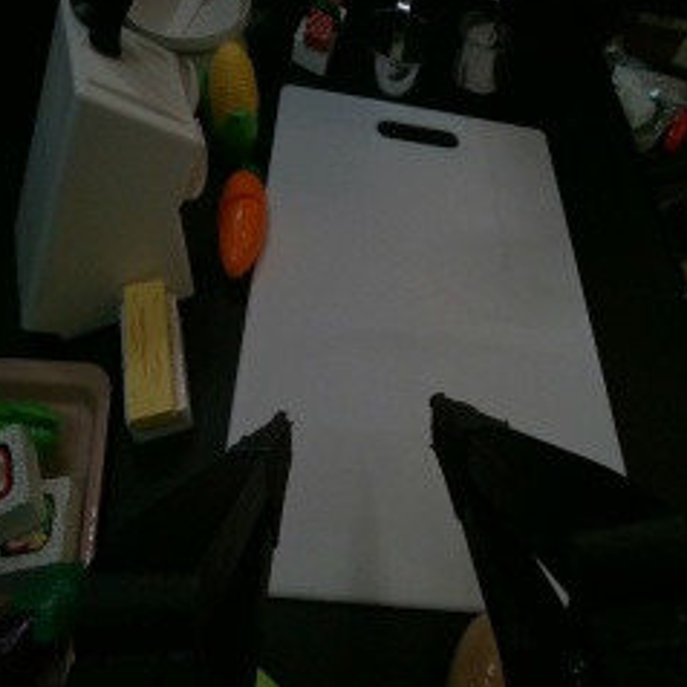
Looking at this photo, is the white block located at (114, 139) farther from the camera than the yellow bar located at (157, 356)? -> no
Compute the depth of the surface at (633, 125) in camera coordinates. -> From the viewpoint of this photo, the surface at (633, 125) is 21 inches away.
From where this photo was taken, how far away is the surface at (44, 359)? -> Looking through the camera, the surface at (44, 359) is about 13 inches away.
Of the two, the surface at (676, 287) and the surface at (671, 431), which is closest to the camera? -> Of the surface at (676, 287) and the surface at (671, 431), the lower depth value goes to the surface at (671, 431).
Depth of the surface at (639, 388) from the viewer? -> In camera coordinates, the surface at (639, 388) has a depth of 14 inches.
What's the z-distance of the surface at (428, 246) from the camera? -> Relative to the camera, the surface at (428, 246) sits at a depth of 16 inches.
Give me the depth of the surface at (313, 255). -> The surface at (313, 255) sits 15 inches from the camera.
